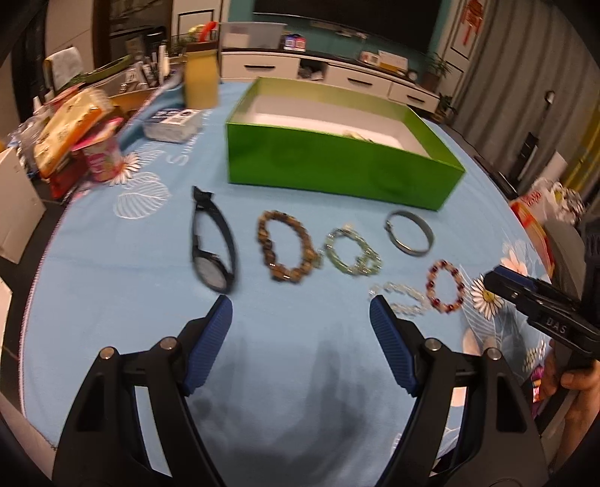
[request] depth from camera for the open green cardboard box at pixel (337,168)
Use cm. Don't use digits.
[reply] Twenty-three centimetres
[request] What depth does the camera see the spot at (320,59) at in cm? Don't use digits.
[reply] One hundred forty centimetres
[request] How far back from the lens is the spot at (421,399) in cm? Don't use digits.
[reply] Five centimetres
